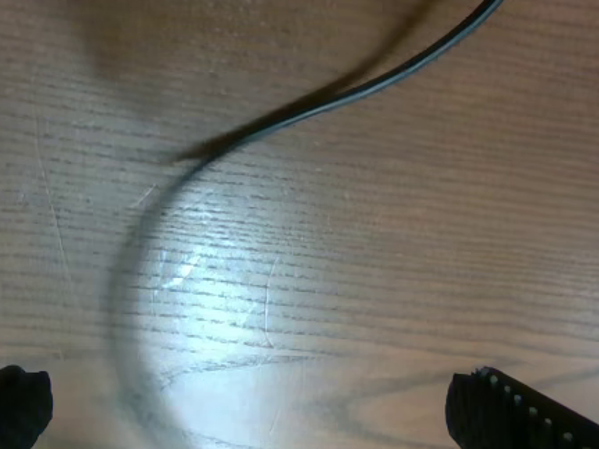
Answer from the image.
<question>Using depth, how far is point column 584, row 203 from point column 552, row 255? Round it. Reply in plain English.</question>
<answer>Measured point to point, point column 584, row 203 and point column 552, row 255 are 3cm apart.</answer>
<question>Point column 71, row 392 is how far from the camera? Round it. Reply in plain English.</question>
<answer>The picture puts point column 71, row 392 at a depth of 21cm.</answer>
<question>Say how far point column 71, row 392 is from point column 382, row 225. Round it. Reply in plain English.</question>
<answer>The straight-line distance between point column 71, row 392 and point column 382, row 225 is 17cm.</answer>
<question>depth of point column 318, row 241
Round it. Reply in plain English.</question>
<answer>The estimated depth of point column 318, row 241 from the camera is 20cm.</answer>
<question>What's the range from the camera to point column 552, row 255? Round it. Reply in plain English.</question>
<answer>Point column 552, row 255 sits 23cm from the camera.</answer>
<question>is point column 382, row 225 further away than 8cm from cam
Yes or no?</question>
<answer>Yes</answer>
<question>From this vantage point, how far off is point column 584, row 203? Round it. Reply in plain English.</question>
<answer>The picture puts point column 584, row 203 at a depth of 22cm.</answer>
